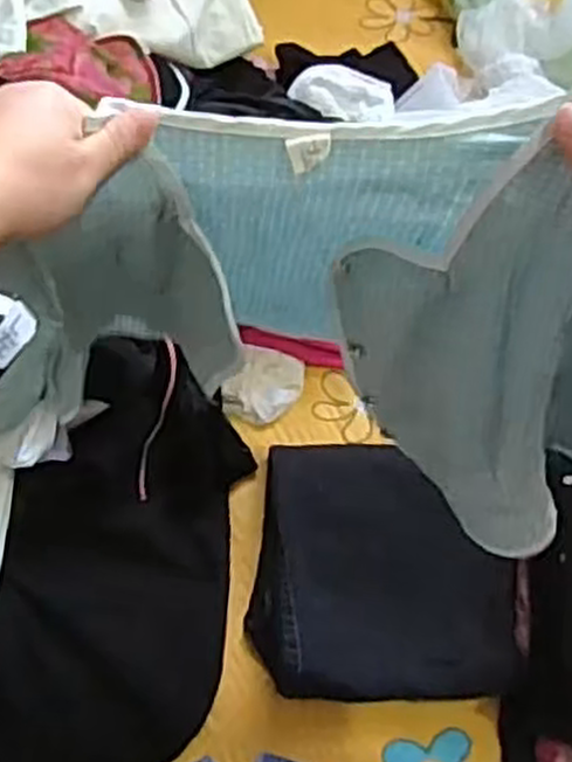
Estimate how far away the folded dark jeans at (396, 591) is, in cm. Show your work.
Endpoints: (252, 591), (517, 591)
True size ~ 26.6 cm
Apparent size = 517 - 252 = 265 px
Focal length ~ 910 px
Depth = focal length * true size / apparent size = 910 * 26.6 / 265 = 91.3 cm
